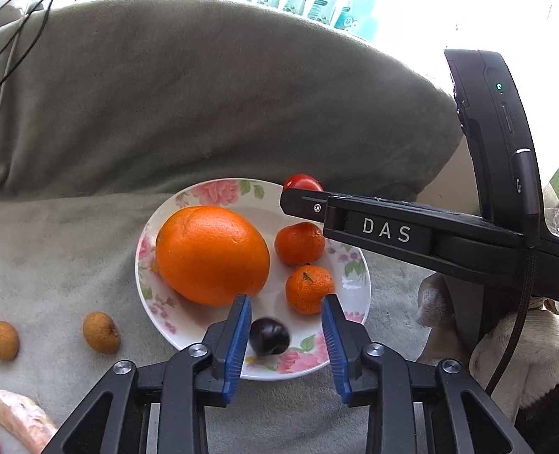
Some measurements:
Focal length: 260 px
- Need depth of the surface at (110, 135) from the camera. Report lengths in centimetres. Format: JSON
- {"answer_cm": 20.3}
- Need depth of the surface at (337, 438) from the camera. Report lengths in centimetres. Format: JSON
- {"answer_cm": 12.5}
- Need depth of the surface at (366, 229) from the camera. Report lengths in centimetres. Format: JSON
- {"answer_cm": 9.8}
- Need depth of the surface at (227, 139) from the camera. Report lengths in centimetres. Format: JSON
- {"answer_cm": 25.2}
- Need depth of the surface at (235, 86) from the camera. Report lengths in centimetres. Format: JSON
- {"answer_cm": 21.4}
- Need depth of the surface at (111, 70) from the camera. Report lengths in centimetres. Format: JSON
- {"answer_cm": 15.9}
